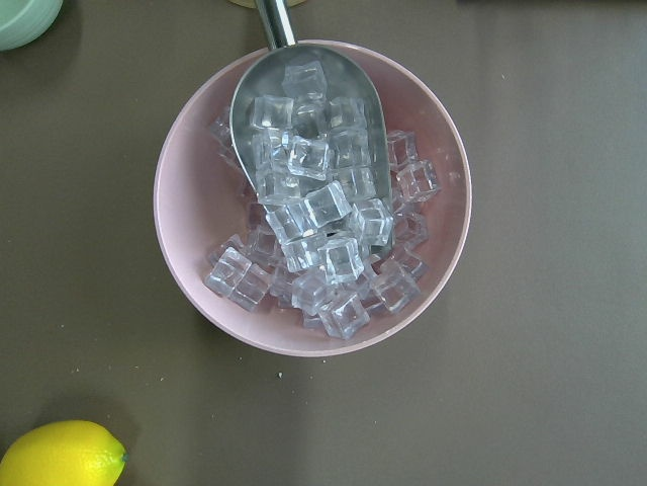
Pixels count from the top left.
<question>Tell me how far into the scene pixel (490, 466) sits, measured from the camera.
Options: 360 millimeters | 207 millimeters</question>
<answer>360 millimeters</answer>
<question>I'd like the distance from the camera to pixel (362, 358).
Options: 374 millimeters | 779 millimeters</question>
<answer>374 millimeters</answer>
<question>Checking: how far is pixel (50, 222) from my camera right now?
Options: 191 millimeters | 403 millimeters | 848 millimeters</question>
<answer>403 millimeters</answer>
